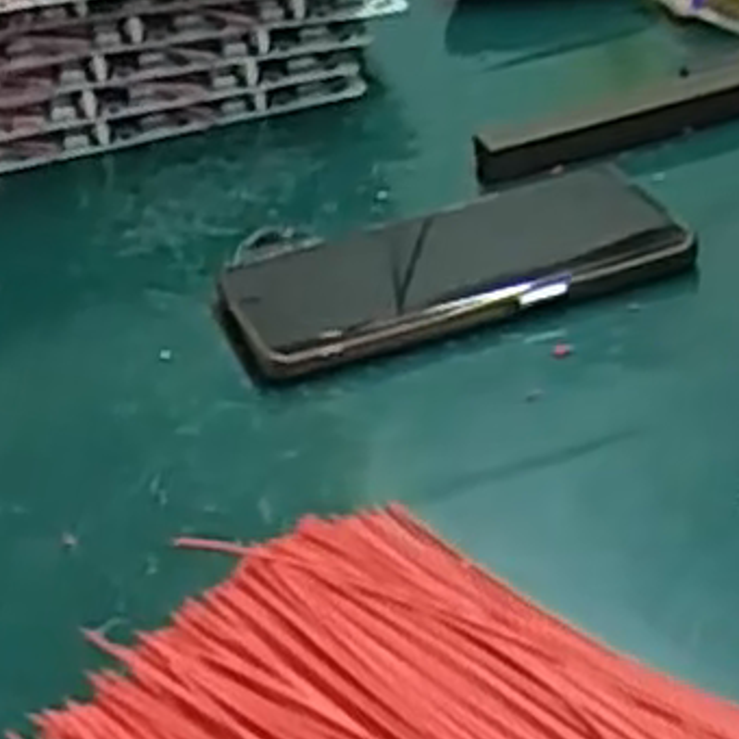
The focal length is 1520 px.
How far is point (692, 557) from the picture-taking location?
1.356 feet

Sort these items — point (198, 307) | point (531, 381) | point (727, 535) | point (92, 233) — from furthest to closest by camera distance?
point (92, 233) → point (198, 307) → point (531, 381) → point (727, 535)

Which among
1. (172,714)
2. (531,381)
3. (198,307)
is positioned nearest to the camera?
(172,714)

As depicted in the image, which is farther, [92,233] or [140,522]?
[92,233]

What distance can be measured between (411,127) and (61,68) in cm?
15.8

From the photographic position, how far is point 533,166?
611mm

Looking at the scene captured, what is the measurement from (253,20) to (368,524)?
12.47 inches

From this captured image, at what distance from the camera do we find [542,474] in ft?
1.472

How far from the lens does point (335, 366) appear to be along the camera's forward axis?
0.514 meters

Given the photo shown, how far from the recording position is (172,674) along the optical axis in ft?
1.257

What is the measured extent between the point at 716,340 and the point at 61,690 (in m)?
0.243

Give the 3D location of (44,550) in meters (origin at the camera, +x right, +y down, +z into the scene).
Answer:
(-0.095, 0.053, 0.448)

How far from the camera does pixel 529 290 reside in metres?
0.529

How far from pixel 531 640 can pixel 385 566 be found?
5.0 centimetres

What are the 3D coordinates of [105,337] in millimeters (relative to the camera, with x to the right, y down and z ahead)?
(-97, -12, 560)

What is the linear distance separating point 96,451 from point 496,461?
12.9 cm

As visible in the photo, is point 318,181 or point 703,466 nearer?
point 703,466

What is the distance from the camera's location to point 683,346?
1.653 feet

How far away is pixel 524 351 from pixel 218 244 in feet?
0.492

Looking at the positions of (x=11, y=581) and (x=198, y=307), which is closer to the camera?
(x=11, y=581)

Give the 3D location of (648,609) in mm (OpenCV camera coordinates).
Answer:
(73, 62, 399)

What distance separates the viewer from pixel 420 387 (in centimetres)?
50.1

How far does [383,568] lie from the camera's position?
40.8 cm
